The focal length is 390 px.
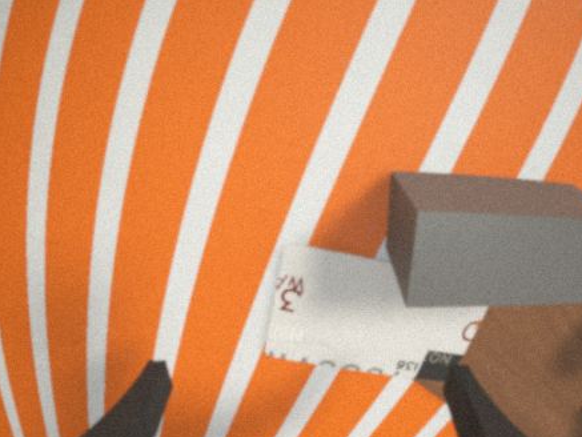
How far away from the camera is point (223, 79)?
0.122 m

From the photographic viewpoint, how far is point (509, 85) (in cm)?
11.4

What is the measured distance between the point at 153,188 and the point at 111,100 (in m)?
0.036

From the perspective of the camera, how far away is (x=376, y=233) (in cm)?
13.8

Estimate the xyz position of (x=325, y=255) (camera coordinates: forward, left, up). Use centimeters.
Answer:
(13.9, -1.2, -1.3)

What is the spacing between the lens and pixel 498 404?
16.5 cm

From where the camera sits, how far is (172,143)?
130mm

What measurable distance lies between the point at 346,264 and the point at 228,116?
66mm

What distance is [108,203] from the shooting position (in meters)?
0.140

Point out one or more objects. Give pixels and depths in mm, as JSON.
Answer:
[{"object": "card", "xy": [361, 319], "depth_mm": 149}, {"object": "block", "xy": [501, 241], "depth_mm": 92}]

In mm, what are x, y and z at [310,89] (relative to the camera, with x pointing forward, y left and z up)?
(121, -6, 41)

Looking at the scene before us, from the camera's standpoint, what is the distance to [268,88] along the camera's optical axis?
122 mm

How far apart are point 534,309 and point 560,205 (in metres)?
0.068

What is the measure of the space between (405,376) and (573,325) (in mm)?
86

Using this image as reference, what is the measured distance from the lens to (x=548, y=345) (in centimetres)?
15.0
